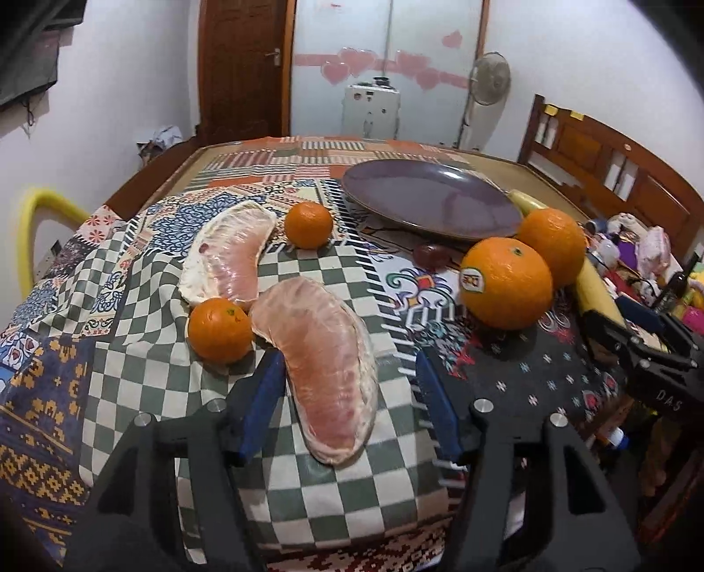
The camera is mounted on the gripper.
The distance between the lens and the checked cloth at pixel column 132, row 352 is 11.0 cm.
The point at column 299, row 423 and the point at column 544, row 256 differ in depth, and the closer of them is the point at column 299, row 423.
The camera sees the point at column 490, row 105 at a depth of 149.0 cm.
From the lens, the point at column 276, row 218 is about 22.2 cm away.
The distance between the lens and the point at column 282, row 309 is 13.4 cm.
